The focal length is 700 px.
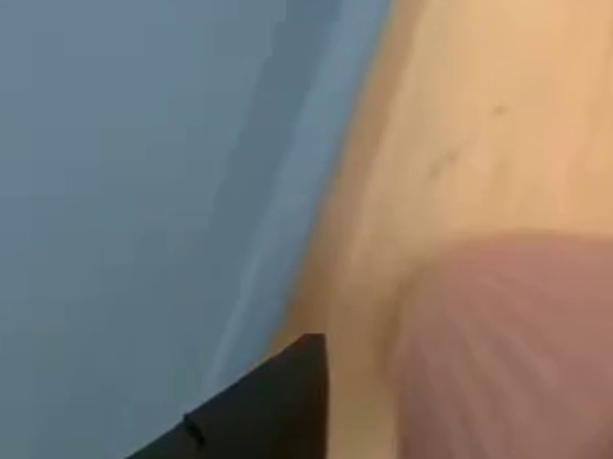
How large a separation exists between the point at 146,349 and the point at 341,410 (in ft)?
0.138

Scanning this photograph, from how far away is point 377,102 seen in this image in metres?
0.153

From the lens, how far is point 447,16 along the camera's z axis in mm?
156

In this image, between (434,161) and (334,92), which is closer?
(334,92)

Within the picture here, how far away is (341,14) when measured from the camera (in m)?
0.132

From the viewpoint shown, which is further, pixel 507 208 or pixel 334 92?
pixel 507 208

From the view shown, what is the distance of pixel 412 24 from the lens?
15.5cm

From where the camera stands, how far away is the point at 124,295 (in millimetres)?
145

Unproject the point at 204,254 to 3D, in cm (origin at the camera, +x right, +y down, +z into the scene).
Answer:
(-2.0, 0.5, 14.6)

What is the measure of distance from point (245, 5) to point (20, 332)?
8.1 cm

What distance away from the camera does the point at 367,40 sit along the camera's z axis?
131 millimetres

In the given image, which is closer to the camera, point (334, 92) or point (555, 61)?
point (334, 92)

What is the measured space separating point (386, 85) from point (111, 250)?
67 mm

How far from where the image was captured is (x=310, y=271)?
0.491ft

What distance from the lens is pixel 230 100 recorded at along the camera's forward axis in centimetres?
15.0

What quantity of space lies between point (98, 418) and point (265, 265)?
0.152ft

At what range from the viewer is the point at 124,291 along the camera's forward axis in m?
0.145

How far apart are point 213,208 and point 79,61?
40 mm

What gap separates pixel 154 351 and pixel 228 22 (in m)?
0.070

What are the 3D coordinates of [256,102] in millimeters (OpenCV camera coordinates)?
(-10, -27, 150)

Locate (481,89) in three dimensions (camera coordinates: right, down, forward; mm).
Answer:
(40, -32, 156)
